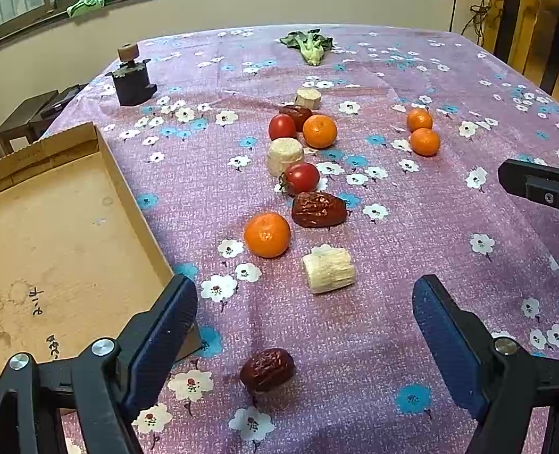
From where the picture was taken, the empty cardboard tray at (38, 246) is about 24 centimetres away.
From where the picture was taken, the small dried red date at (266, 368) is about 17 centimetres away.
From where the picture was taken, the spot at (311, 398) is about 17 centimetres away.
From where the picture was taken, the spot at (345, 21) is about 124 centimetres away.
